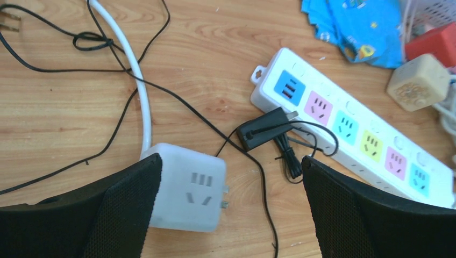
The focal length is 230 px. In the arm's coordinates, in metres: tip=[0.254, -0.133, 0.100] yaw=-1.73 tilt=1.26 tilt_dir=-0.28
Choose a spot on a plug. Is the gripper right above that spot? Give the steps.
Plug: at (189, 203)
Spot straight below the gripper: (217, 169)
Offset right in the image ≈ -0.019 m
Offset up in the image ≈ -0.026 m
Image right, in the arm's axes = (cos(yaw), sin(yaw)) = (cos(-1.73), sin(-1.73)) = (-0.159, -0.987)
Image up, in the arm's axes = (-sin(yaw), cos(yaw)) = (0.987, -0.159)
Move = offset right × image right + offset up × image up = -0.019 × (-0.159, -0.987) + (-0.026) × (0.987, -0.159) = (-0.023, 0.023) m
Target = tip + move = (0.254, -0.133) + (-0.023, 0.023) = (0.231, -0.110) m
Length of the move = √((-0.023)² + 0.023²) = 0.033 m
Lined up (within 0.02 m)? 0.033 ≥ 0.02, so no
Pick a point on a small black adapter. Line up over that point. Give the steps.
Small black adapter: at (274, 117)
Spot straight below the gripper: (217, 169)
Offset right in the image ≈ 0.060 m
Offset up in the image ≈ 0.058 m
Image right, in the arm's axes = (cos(yaw), sin(yaw)) = (cos(-1.73), sin(-1.73)) = (-0.159, -0.987)
Image up, in the arm's axes = (-sin(yaw), cos(yaw)) = (0.987, -0.159)
Move = offset right × image right + offset up × image up = 0.060 × (-0.159, -0.987) + 0.058 × (0.987, -0.159) = (0.048, -0.068) m
Target = tip + move = (0.254, -0.133) + (0.048, -0.068) = (0.302, -0.201) m
Length of the move = √(0.048² + (-0.068)²) = 0.083 m
Already lined up (within 0.02 m)? 0.083 ≥ 0.02, so no
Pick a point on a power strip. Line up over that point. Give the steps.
Power strip: at (379, 154)
Spot straight below the gripper: (217, 169)
Offset right in the image ≈ 0.214 m
Offset up in the image ≈ 0.042 m
Image right, in the arm's axes = (cos(yaw), sin(yaw)) = (cos(-1.73), sin(-1.73)) = (-0.159, -0.987)
Image up, in the arm's axes = (-sin(yaw), cos(yaw)) = (0.987, -0.159)
Move = offset right × image right + offset up × image up = 0.214 × (-0.159, -0.987) + 0.042 × (0.987, -0.159) = (0.007, -0.218) m
Target = tip + move = (0.254, -0.133) + (0.007, -0.218) = (0.261, -0.351) m
Length of the move = √(0.007² + (-0.218)²) = 0.218 m
Already lined up (within 0.02 m)? 0.218 ≥ 0.02, so no
